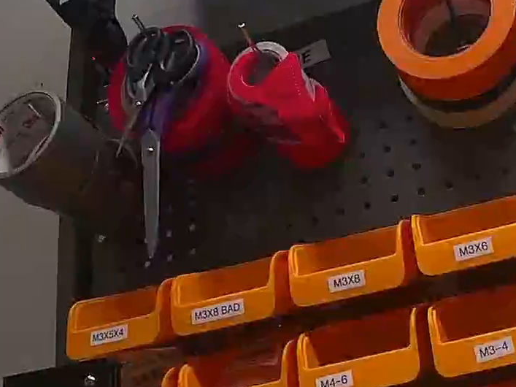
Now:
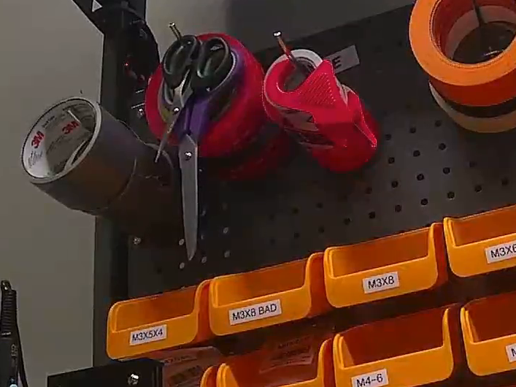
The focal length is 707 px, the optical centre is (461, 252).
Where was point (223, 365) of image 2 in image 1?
[185, 366]
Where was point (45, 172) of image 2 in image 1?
[5, 168]
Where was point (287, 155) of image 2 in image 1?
[254, 150]
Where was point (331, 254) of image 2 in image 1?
[297, 252]
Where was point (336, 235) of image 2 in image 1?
[302, 232]
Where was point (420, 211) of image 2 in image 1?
[389, 208]
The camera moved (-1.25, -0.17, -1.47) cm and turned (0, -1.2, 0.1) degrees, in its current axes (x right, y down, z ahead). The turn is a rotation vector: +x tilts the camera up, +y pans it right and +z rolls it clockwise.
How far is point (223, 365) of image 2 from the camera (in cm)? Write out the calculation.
In image 1: (185, 366)
Lens distortion: too large to triangulate
Depth by eye: about 56.9 cm
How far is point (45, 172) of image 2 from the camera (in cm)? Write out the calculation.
In image 1: (5, 168)
Lens distortion: too large to triangulate
Depth by eye: about 56.8 cm
